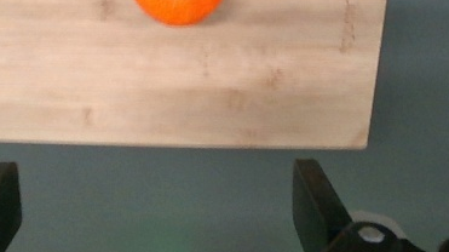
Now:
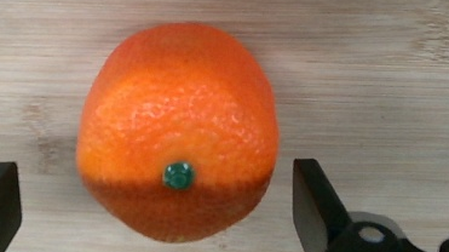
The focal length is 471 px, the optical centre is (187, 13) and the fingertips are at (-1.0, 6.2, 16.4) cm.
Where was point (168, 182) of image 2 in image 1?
out of view
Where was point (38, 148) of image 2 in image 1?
[101, 5]
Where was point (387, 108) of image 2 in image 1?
out of view
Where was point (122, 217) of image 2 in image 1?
[153, 10]
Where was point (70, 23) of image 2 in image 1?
out of view
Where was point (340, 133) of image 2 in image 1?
out of view
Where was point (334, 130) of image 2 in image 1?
out of view
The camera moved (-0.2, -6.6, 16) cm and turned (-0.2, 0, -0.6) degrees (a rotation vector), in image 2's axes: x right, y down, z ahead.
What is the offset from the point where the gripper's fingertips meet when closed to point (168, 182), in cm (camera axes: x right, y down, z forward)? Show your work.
Match in image 1: out of view, so can't triangulate
Depth by eye ≈ 13.4 cm
Right of the camera = (x - centre x) * depth / focal length = (168 - 187) * 13.4 / 471 = -0.5 cm
Down from the camera = (y - centre y) * depth / focal length = (182 - 13) * 13.4 / 471 = 4.8 cm
Offset = (right, down, depth) - fingertips = (-0.5, 4.8, 13.4) - (-1.0, 6.2, 16.4) = (0.5, -1.4, -3.0) cm
Between the fingers? maybe
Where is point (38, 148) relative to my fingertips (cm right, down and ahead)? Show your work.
Match in image 1: (101, 5)
Lens distortion: small
With the camera's turn undone = (101, 5) rotated by (0.2, 0, 0.6) degrees = (101, 2)
Shift in y = 2 - 148 = -146 px
Pixels from centre = 2 - 13 = -11 px
Depth = (focal length * move down - pixels from centre * move ahead) / shift = (471 * (-6.6) - (-11) * 16) / (-146) = (-3108.6 - (-176)) / (-146) = -2932.6 / (-146) = 20.1 cm
Right of the camera = (x - centre x) * depth / focal length = (38 - 187) * 20.1 / 471 = -6.4 cm
Down from the camera = (y - centre y) * depth / focal length = (148 - 13) * 20.1 / 471 = 5.8 cm
Offset = (right, down, depth) - fingertips = (-6.4, 5.8, 20.1) - (-1.0, 6.2, 16.4) = (-5.4, -0.4, 3.7) cm
Between the fingers? no
